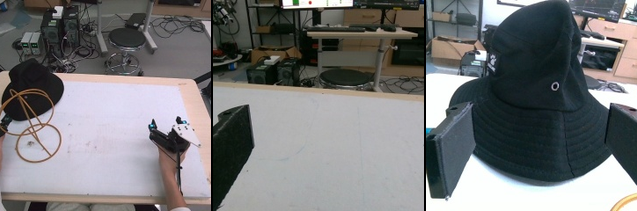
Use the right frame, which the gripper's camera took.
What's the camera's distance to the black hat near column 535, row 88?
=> Seen from the camera, the black hat near column 535, row 88 lies at a depth of 20.6 cm.
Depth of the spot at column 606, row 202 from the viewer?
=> The spot at column 606, row 202 sits 18.6 cm from the camera.
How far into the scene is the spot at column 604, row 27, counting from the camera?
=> From where the picture was taken, the spot at column 604, row 27 is about 254.9 cm away.
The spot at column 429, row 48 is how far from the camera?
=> The spot at column 429, row 48 has a depth from the camera of 259.7 cm.
